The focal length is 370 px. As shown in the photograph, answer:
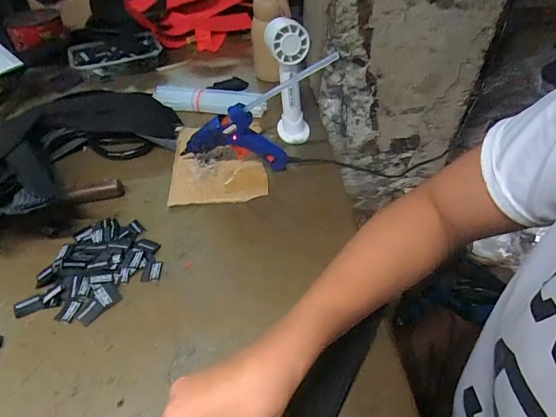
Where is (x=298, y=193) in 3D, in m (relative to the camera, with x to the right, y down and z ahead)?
(0.026, -0.020, 0.478)

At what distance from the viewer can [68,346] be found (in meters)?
0.350

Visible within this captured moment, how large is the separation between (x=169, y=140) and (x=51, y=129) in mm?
162

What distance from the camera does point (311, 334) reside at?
267 millimetres

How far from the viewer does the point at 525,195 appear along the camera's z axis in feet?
0.881

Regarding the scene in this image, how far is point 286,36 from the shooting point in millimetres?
486

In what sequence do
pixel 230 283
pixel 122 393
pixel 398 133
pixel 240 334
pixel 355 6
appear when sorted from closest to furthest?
1. pixel 122 393
2. pixel 240 334
3. pixel 230 283
4. pixel 355 6
5. pixel 398 133

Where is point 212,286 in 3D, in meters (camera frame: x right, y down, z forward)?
(-0.068, 0.082, 0.391)

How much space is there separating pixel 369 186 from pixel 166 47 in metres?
0.543

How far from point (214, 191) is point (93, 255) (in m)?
0.159

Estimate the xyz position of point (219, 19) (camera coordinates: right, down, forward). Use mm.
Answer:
(-127, -410, 809)

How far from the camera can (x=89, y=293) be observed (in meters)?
0.382

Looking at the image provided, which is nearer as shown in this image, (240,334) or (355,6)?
(240,334)

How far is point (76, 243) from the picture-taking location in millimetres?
437

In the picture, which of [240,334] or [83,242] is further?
[83,242]

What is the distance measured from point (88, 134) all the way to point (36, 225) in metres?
0.164

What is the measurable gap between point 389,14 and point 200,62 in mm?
429

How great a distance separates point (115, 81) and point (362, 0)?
506 millimetres

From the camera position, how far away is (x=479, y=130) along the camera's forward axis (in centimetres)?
77.5

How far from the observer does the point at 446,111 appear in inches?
22.02

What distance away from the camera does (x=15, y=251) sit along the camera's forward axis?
43.1cm

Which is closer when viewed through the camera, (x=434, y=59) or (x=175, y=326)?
(x=175, y=326)

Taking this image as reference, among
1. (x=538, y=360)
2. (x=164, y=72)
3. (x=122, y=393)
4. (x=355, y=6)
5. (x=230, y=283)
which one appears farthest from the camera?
(x=164, y=72)
